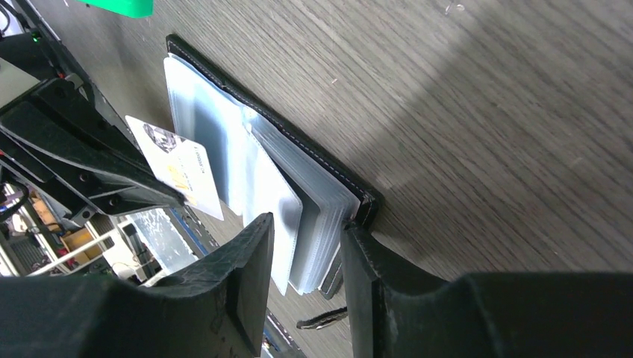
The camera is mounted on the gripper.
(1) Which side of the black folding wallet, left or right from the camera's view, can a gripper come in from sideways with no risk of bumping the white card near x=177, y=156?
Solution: Right
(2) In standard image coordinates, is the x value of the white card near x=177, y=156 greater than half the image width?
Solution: No
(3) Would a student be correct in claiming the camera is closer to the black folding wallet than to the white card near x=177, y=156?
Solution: Yes
